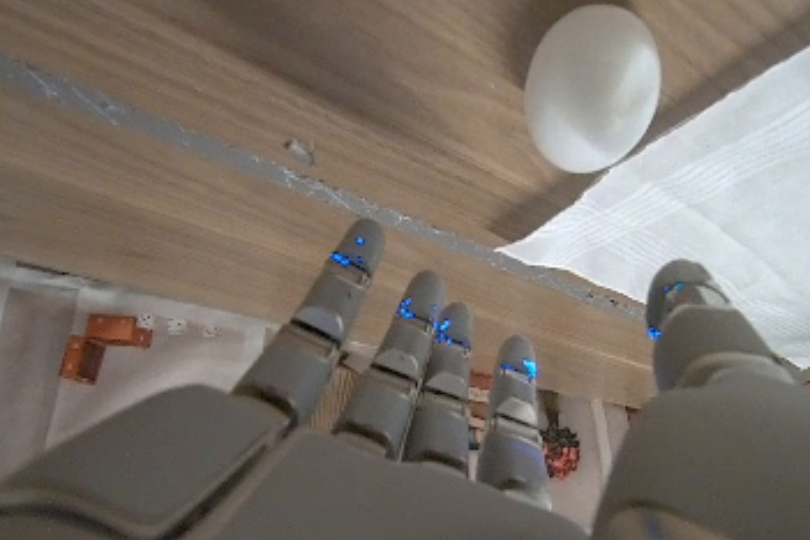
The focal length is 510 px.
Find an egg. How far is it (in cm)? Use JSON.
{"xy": [591, 84], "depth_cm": 15.3}
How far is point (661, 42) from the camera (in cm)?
17.7
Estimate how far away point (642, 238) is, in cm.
29.8
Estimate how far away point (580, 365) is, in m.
0.595
